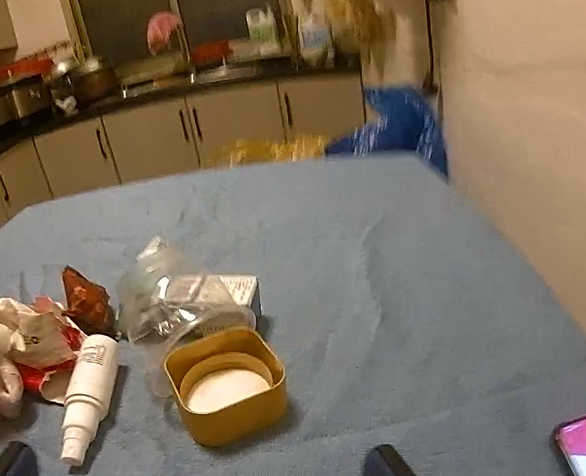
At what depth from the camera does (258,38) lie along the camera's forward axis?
1966mm

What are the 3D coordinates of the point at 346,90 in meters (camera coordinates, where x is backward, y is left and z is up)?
(-1.592, -0.228, 0.584)

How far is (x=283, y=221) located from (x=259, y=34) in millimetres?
1786

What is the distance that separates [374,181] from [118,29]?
1.973 m

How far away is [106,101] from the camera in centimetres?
167.6

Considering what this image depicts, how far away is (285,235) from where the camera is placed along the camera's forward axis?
0.453m

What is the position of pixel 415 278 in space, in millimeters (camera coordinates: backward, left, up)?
(-368, -110, -32)

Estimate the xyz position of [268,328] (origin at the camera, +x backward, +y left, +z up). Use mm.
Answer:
(-317, 18, -69)

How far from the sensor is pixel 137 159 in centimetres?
166.4

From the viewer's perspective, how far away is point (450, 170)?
2.730ft

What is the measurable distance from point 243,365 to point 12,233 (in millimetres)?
515

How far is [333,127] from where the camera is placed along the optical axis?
1.652 meters

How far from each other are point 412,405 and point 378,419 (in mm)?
25

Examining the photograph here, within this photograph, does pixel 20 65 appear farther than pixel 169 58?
No

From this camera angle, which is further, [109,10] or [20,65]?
[109,10]

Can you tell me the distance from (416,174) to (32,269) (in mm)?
538

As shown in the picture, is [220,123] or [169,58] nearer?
[220,123]

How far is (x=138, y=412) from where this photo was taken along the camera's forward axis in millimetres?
245

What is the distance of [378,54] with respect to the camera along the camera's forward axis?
123.3 centimetres

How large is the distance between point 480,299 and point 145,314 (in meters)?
0.273

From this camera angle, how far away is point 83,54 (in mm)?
1916

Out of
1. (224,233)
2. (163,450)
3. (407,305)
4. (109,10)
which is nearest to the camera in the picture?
(163,450)

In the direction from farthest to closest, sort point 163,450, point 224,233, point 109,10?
point 109,10 > point 224,233 > point 163,450
